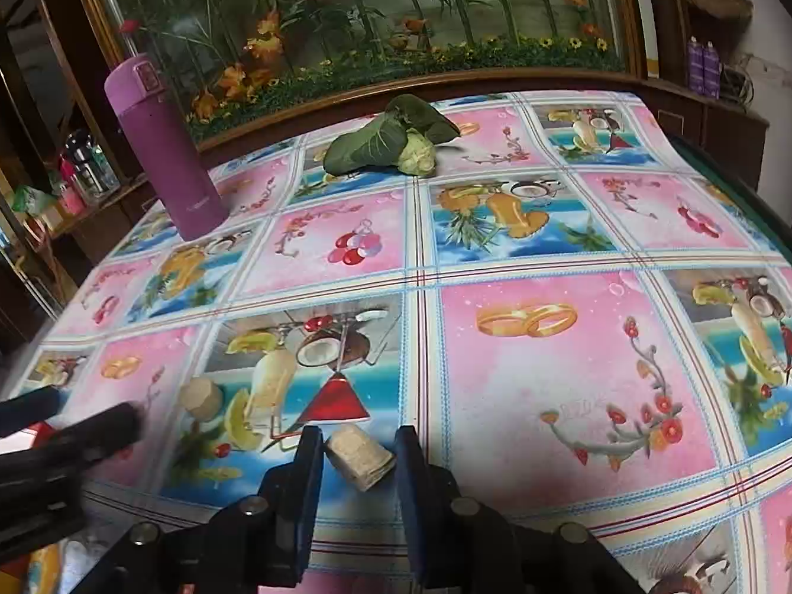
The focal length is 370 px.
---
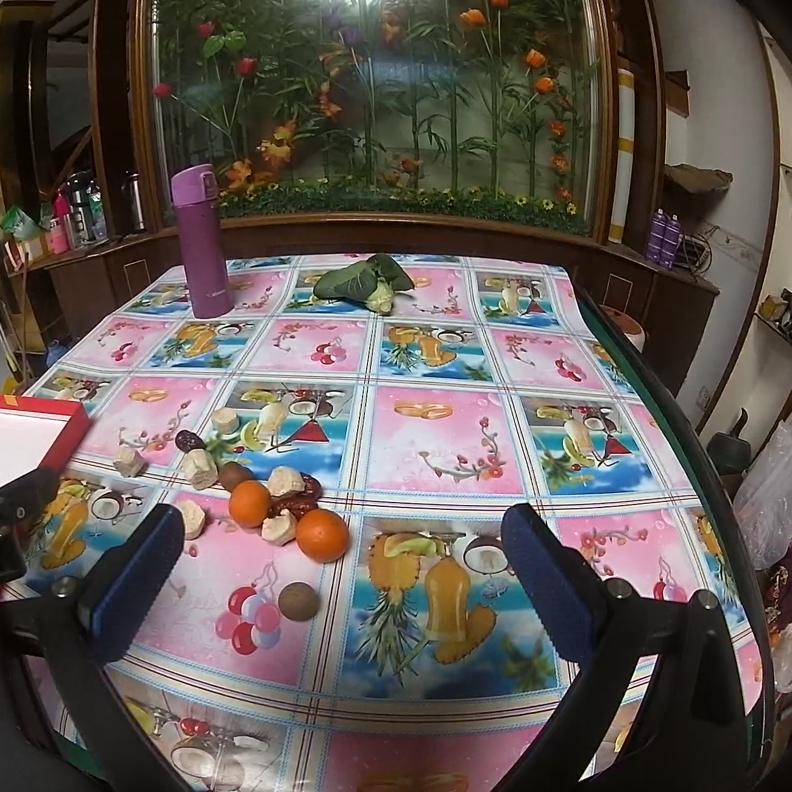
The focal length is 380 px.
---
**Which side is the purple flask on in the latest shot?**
Left

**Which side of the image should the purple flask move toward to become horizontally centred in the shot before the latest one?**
Right

